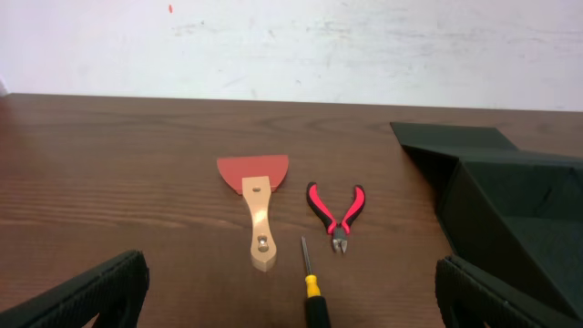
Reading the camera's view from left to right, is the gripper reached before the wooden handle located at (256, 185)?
No.
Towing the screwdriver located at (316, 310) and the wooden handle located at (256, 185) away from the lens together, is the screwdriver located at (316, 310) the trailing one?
Yes.
